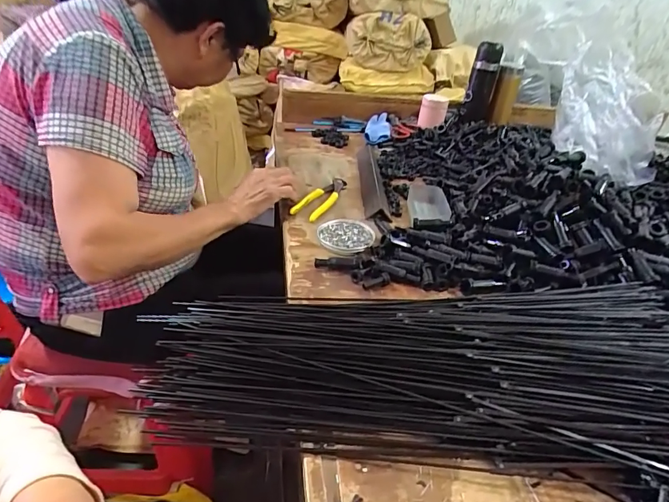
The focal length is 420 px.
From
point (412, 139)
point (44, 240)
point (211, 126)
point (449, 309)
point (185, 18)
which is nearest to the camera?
point (449, 309)

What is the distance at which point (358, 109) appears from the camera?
43.92 inches

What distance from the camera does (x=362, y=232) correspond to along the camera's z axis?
691 millimetres

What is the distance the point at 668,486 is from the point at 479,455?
0.151m

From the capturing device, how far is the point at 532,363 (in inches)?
16.67

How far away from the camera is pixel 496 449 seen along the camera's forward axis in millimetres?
385

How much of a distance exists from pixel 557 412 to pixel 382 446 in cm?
16.5

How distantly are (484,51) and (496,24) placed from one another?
1572 mm

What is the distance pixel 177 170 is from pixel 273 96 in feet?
5.036

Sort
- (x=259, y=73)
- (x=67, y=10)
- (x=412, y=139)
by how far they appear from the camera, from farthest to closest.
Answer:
(x=259, y=73), (x=412, y=139), (x=67, y=10)

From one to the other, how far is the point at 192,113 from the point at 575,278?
1.695 meters

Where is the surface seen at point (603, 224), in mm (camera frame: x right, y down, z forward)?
(407, -40, 664)

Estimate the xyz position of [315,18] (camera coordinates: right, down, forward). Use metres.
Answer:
(-0.105, -1.217, 2.213)

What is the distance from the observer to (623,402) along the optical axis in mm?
404

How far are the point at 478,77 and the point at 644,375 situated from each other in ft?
2.816

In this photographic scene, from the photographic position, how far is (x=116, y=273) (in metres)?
0.548

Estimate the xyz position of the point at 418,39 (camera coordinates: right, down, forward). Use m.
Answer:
(0.384, -0.974, 1.973)

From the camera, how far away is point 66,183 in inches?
20.50

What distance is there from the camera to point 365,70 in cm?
199.9

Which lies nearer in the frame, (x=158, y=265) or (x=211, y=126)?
(x=158, y=265)

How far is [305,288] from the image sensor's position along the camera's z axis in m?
0.571

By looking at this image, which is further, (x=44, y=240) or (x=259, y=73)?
(x=259, y=73)

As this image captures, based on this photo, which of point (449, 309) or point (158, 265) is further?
point (158, 265)
